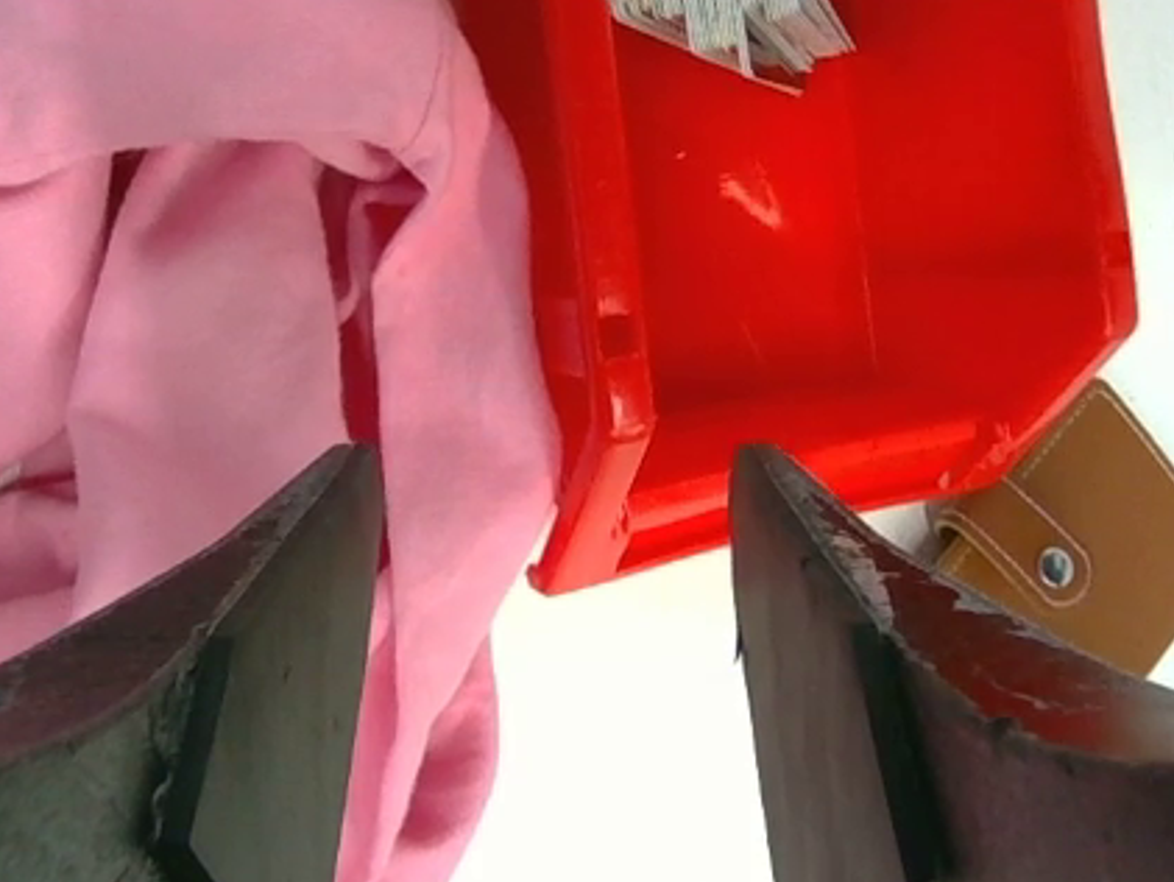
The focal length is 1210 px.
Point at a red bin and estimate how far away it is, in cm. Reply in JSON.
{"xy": [846, 260], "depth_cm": 30.9}
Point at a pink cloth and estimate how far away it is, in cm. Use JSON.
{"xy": [65, 205], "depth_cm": 19.1}
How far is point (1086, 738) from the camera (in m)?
0.06
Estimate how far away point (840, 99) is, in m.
0.31
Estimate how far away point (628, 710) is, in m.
0.29
